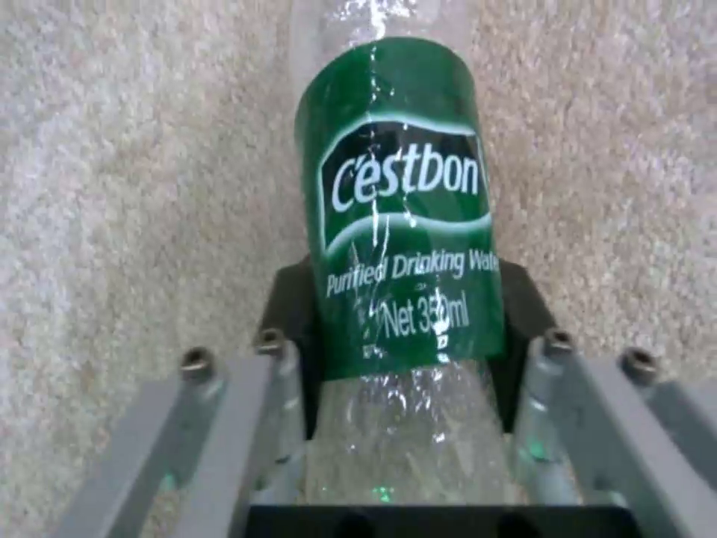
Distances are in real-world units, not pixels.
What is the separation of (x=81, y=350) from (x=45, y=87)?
7.9 centimetres

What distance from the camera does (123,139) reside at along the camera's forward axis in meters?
0.139

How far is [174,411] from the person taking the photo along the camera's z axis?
7.4 cm

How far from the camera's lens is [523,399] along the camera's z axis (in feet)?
0.302

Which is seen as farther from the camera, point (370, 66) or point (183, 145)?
point (183, 145)

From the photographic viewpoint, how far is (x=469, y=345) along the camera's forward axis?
0.088 metres

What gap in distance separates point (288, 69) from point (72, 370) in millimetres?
115

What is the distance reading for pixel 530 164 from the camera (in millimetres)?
140

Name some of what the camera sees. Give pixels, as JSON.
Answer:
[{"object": "clear bottle", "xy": [400, 225]}]

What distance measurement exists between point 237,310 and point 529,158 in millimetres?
119

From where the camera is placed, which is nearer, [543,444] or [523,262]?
[543,444]

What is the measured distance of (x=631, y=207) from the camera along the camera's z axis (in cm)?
13.9

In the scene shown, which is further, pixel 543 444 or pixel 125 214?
pixel 125 214

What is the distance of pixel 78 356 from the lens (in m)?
0.129

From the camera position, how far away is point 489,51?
0.479 ft

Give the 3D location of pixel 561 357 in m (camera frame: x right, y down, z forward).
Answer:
(0.047, 0.015, 0.084)

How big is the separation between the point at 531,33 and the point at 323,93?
100 mm

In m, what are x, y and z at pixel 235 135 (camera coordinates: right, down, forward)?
(-0.048, -0.039, 0.140)
